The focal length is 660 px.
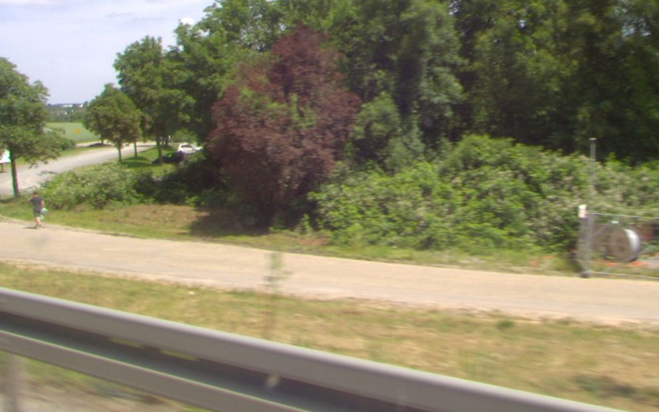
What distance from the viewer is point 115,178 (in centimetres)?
3931

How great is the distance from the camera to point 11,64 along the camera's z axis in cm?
4047

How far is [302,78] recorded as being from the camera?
99.2 ft

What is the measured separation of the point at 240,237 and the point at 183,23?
15691mm

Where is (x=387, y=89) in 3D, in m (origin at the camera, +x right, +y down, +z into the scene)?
(2.82, -5.33, 31.12)

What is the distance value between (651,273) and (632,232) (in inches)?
85.8

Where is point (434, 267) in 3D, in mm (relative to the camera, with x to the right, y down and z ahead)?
(3581, 2014, 22530)

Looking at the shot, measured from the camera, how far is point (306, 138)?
29489mm

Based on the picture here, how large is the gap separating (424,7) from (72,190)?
22.7m

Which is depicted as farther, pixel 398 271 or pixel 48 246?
pixel 48 246

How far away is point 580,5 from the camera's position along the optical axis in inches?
1219

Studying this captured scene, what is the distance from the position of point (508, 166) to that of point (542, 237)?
419cm

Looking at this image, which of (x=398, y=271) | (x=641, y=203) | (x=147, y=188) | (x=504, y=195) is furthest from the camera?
(x=147, y=188)

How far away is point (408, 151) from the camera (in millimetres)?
31755

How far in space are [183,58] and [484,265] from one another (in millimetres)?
23908

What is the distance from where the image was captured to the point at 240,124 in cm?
2781

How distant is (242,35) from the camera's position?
52.3 m

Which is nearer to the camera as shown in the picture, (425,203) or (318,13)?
(425,203)

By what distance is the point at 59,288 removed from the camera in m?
20.3

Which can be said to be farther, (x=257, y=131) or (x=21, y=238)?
(x=21, y=238)

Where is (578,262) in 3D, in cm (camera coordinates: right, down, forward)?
(819, 178, 2144)

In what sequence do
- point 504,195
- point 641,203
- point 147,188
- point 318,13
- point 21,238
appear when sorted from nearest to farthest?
point 641,203 < point 504,195 < point 21,238 < point 147,188 < point 318,13

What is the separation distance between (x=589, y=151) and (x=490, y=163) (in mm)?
4904
